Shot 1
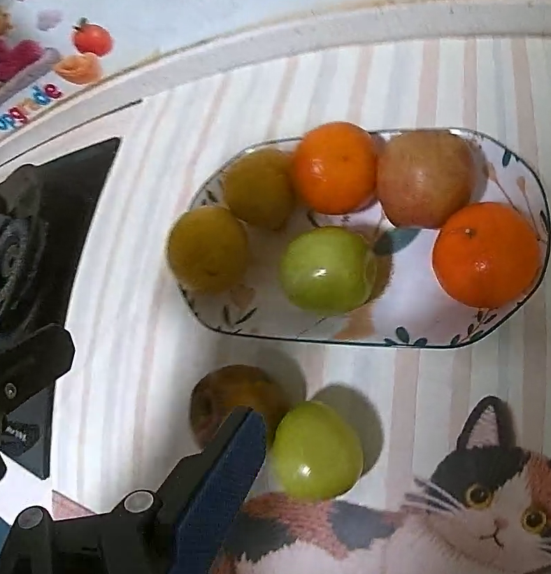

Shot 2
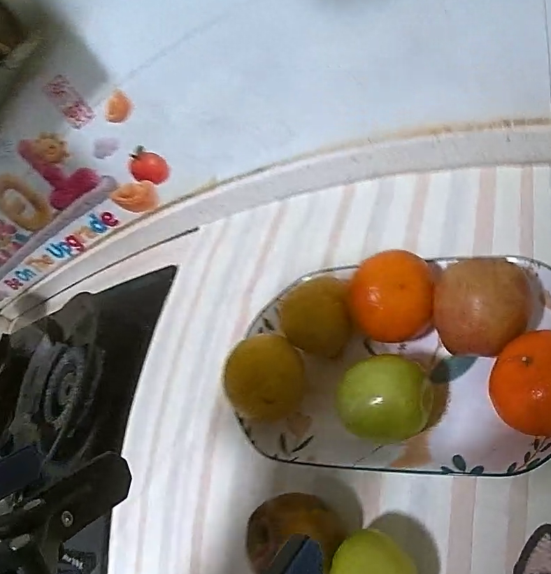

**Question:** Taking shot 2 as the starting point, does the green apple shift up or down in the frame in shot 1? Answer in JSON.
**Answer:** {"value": "up"}

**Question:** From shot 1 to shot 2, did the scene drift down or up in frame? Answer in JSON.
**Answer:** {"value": "down"}

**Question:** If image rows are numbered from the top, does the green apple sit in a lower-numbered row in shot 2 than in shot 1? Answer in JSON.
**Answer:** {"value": "no"}

